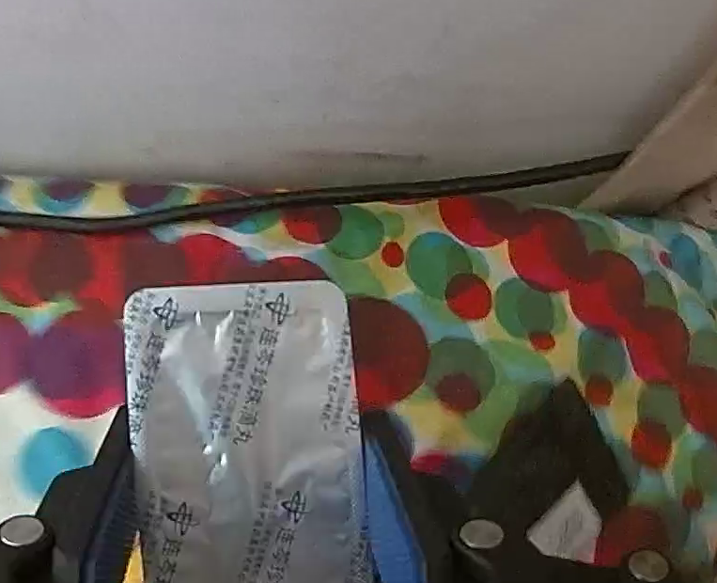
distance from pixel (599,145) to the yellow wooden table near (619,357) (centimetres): no yellow wooden table in this image
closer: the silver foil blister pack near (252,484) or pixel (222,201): silver foil blister pack near (252,484)
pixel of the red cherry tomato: not in view
